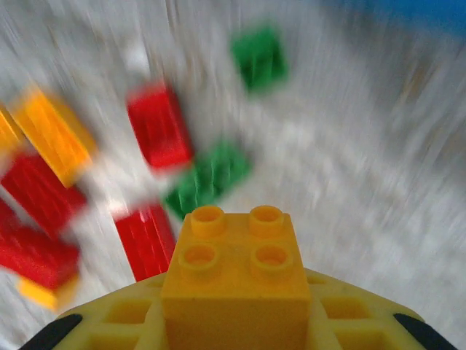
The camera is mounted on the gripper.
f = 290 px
Input: Sorting by position in the frame with the lowest in the image listed first, which of the stray green brick at [219, 169] or the red lego at [144, 231] comes first?
Output: The red lego
Input: To crop away whatever lies beyond the stray green brick at [219, 169], on the side opposite the red lego at [144, 231], which edge of the image would you trim, left or right?
Output: Right
Input: Trimming the image upward from its lower edge, which of the red lego at [144, 231] or the stray green brick at [219, 169] is the first to be trimmed off?
Output: The red lego
Input: Turn the photo upside down with a half-turn. Is the stray green brick at [219, 169] then to the right or left of the red lego at [144, 231]?
Output: Left
Input: Moving at the same steady speed straight from the camera, which could the gripper reach last, the orange-yellow brick at [235, 294] or the red lego at [144, 231]?
Output: The red lego
